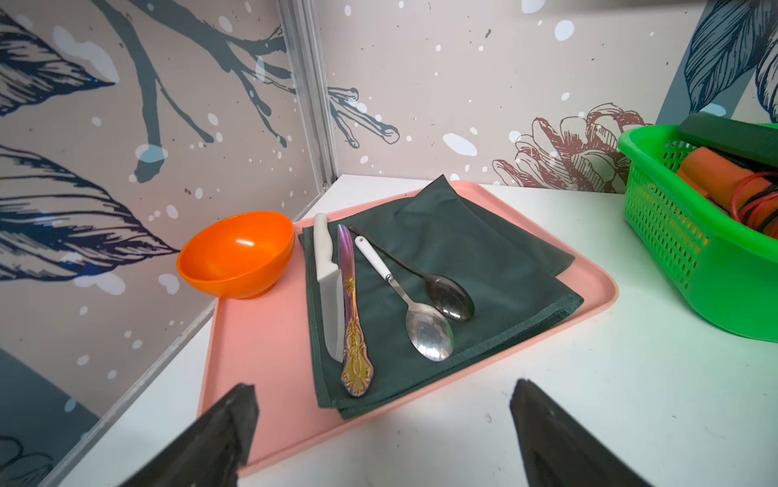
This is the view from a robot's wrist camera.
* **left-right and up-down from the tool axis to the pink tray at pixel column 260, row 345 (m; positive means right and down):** (-0.113, 0.108)
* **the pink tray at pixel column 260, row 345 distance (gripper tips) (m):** 0.198
